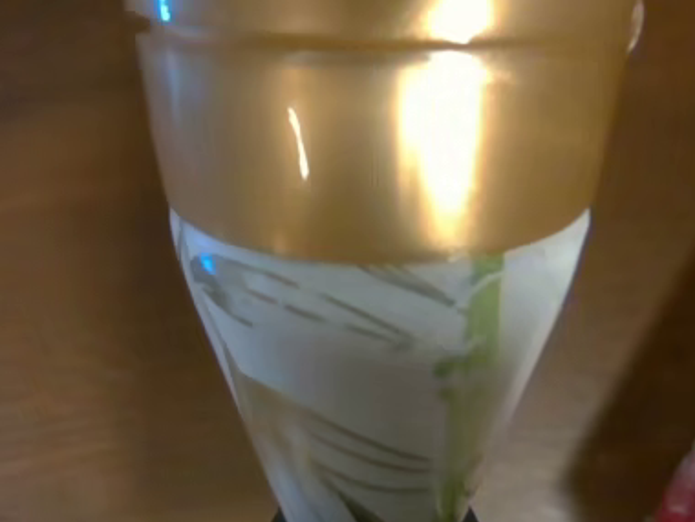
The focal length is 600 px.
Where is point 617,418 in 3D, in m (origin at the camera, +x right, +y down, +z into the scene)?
(0.107, 0.062, 0.229)

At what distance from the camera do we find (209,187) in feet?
0.708

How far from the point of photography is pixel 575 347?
228 mm

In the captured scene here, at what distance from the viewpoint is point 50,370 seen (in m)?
0.224

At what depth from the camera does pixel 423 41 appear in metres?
0.220

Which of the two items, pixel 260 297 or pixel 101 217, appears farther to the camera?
pixel 101 217

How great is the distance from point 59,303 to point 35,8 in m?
0.109

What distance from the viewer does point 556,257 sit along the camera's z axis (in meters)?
0.229

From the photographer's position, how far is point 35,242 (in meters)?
0.224

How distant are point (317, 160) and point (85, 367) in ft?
0.382

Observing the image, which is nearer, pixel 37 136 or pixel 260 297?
pixel 260 297

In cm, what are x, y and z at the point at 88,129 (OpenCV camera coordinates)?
(-9.6, -4.9, 22.4)

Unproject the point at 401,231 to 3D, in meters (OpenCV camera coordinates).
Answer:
(0.021, -0.011, 0.223)

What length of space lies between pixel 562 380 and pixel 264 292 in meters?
0.121

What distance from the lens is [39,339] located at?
223mm

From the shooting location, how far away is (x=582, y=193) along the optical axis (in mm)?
230

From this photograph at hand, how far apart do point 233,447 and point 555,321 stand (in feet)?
0.437

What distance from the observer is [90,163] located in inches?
8.82

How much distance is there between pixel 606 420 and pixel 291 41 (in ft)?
0.614

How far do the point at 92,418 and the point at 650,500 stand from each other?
0.220 meters
